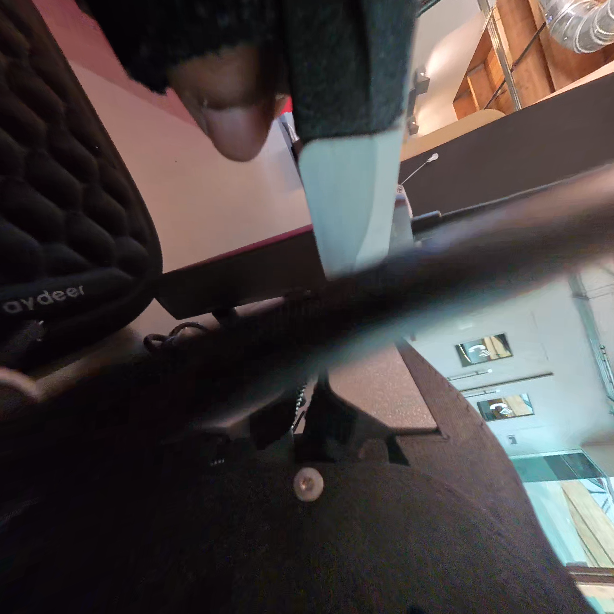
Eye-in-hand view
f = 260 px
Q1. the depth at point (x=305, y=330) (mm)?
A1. About 65 mm

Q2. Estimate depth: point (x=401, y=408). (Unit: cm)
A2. About 6.9 cm

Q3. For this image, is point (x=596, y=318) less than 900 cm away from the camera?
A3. Yes

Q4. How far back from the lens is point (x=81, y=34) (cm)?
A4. About 14.7 cm

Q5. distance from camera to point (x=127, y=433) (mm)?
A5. About 62 mm

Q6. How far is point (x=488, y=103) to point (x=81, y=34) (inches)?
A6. About 242.9 in

